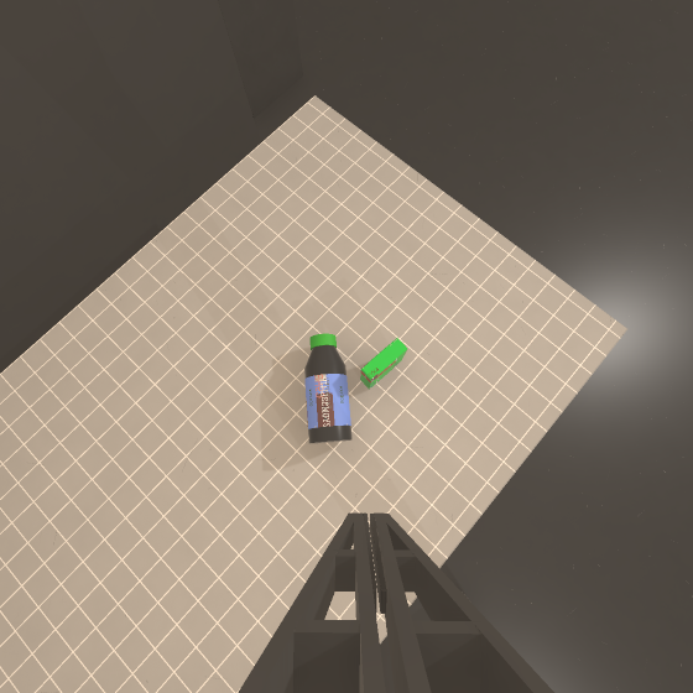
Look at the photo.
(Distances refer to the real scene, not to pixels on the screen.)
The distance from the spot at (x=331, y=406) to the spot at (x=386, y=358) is 7.7 cm.
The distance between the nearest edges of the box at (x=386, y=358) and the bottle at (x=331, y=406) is 1.5 cm.
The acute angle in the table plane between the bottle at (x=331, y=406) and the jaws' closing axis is 84°.
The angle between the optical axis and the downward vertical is 14°.
